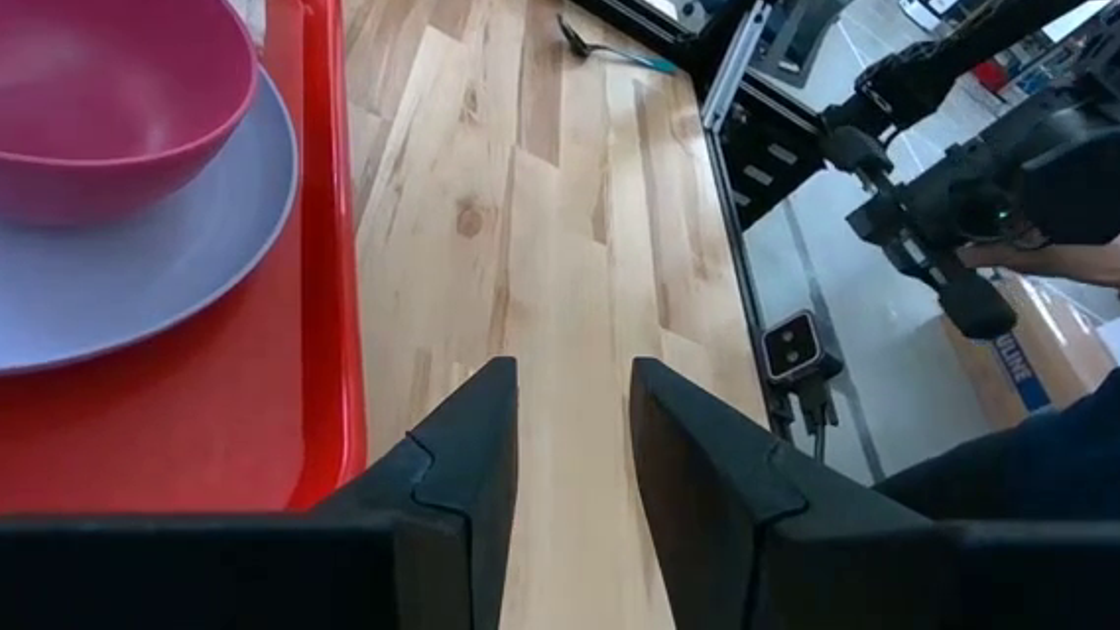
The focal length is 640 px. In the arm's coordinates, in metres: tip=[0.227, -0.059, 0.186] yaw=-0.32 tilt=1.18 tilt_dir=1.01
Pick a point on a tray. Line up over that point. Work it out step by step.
Tray: pixel (201, 422)
Where the gripper would land: below the image
Error right in the image: about -0.056 m
Error up in the image: about 0.079 m
Image right, in the arm's axes = (cos(yaw), sin(yaw)) = (cos(-0.32), sin(-0.32)) = (0.949, -0.315)
Image up, in the arm's axes = (-sin(yaw), cos(yaw)) = (0.315, 0.949)
Move = error right * image right + error up * image up = -0.056 * (0.949, -0.315) + 0.079 * (0.315, 0.949) = (-0.028, 0.093) m
Goal = tip + move = (0.227, -0.059) + (-0.028, 0.093) = (0.199, 0.034) m
Distance to move = sqrt((-0.028)^2 + 0.093^2) = 0.097 m
Lined up before the move (within 0.02 m)? 0.097 >= 0.02, so no
